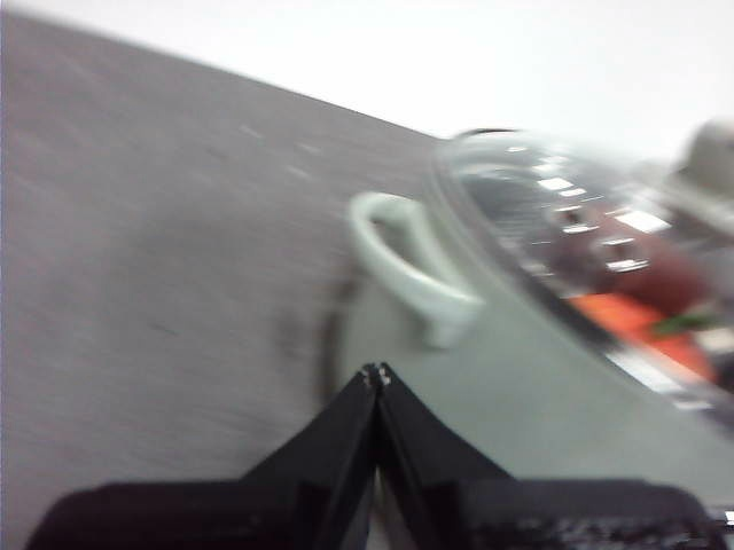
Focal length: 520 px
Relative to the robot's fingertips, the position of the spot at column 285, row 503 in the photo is lower.
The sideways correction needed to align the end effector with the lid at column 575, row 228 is 11.7 centimetres to the right.
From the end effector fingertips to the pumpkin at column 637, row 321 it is 19.8 centimetres.
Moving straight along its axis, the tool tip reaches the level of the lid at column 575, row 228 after 19.4 centimetres.
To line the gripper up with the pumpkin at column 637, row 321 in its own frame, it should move 13.3 centimetres to the right and 4.5 centimetres down.
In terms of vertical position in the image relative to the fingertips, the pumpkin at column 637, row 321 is further up.
